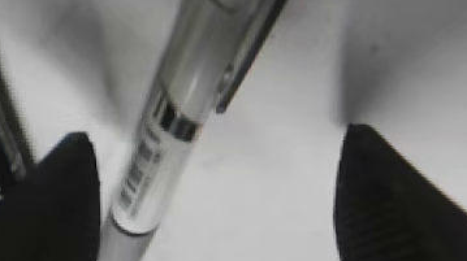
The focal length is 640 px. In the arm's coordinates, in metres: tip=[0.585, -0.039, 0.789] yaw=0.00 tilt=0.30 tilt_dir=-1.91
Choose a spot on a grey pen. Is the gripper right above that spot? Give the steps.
Grey pen: pixel (198, 70)
Going straight down, the gripper lands at: (226, 120)
Error right in the image ≈ -0.005 m
Error up in the image ≈ 0.021 m
Image right, in the arm's axes = (cos(yaw), sin(yaw)) = (cos(0.00), sin(0.00)) = (1.000, 0.000)
Image up, in the arm's axes = (-sin(yaw), cos(yaw)) = (0.000, 1.000)
Move = error right * image right + error up * image up = -0.005 * (1.000, 0.000) + 0.021 * (0.000, 1.000) = (-0.005, 0.021) m
Goal = tip + move = (0.585, -0.039) + (-0.005, 0.021) = (0.580, -0.018) m
Distance to move = sqrt((-0.005)^2 + 0.021^2) = 0.022 m
Lined up (within 0.02 m)? 0.022 >= 0.02, so no
